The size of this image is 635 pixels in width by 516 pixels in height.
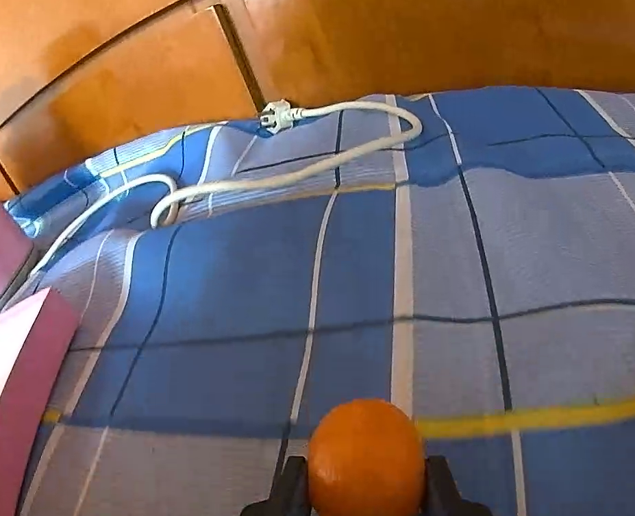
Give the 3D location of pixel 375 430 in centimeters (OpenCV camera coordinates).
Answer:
(1.4, 4.3, 9.9)

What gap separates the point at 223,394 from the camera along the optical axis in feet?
0.548

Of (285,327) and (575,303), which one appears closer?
(575,303)

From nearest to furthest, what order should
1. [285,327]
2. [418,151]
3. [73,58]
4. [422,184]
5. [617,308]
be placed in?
[617,308]
[285,327]
[422,184]
[418,151]
[73,58]

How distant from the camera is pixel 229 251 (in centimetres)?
23.9

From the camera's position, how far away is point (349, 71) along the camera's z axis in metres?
0.378

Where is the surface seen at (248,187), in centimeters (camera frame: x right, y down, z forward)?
(-4.4, -4.6, 26.5)

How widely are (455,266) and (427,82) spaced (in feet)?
0.852

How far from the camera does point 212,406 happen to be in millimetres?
164

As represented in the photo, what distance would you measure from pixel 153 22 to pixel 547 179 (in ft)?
1.272

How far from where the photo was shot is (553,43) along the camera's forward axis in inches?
12.56

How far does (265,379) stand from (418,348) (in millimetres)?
64

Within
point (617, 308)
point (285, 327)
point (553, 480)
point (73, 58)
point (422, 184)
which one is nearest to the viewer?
point (553, 480)

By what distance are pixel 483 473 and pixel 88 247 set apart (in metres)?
0.315

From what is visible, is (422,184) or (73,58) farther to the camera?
(73,58)

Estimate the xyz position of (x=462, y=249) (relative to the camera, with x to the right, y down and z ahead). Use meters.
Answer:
(0.068, -0.005, 0.192)

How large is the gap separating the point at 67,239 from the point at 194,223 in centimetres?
21.6

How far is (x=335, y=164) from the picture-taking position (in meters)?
0.277

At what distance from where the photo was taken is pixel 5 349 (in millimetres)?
223

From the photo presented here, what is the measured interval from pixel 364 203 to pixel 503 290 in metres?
0.098

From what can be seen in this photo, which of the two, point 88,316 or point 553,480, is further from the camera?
point 88,316

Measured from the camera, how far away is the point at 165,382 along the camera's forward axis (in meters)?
0.184

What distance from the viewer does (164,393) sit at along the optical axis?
0.584 feet
